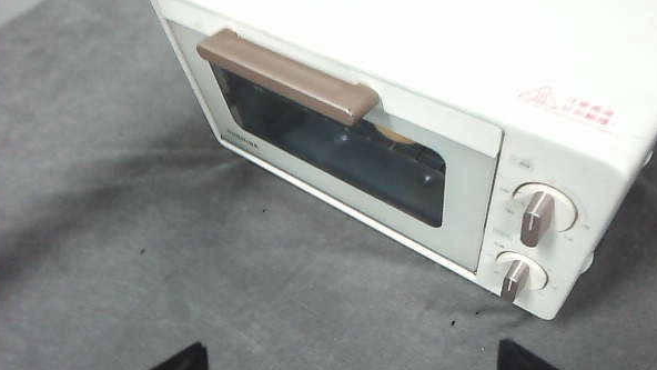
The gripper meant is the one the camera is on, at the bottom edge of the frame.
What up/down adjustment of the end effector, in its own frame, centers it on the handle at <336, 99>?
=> Up 4.1 centimetres
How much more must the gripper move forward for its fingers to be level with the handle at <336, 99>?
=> Around 20.5 centimetres
